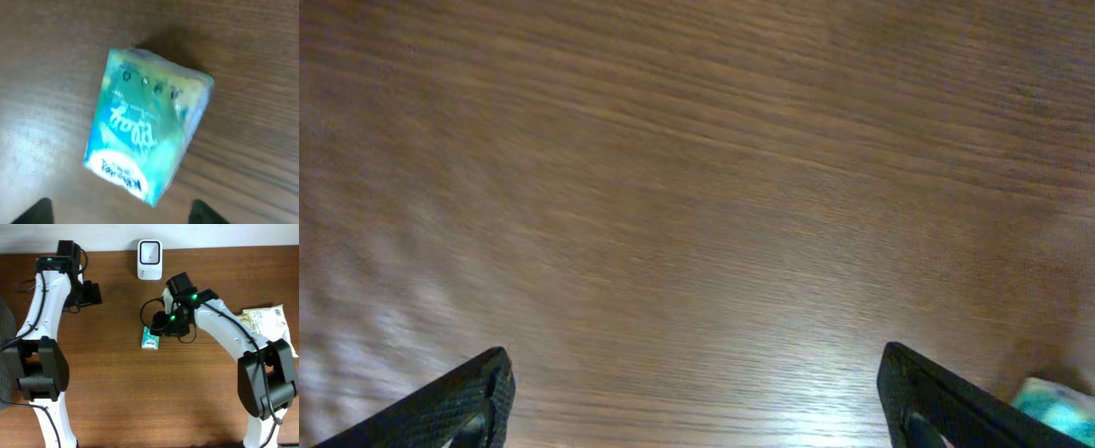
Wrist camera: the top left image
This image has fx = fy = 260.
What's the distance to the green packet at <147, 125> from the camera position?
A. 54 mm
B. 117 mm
B
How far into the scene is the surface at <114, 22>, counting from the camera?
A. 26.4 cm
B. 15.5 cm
B
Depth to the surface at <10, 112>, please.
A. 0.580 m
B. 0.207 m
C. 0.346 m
B
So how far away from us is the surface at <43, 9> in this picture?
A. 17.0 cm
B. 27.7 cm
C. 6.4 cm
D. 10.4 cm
A
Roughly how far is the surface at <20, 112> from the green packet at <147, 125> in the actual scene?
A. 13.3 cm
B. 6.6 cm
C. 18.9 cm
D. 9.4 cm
A
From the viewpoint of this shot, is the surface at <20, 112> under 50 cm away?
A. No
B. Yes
B
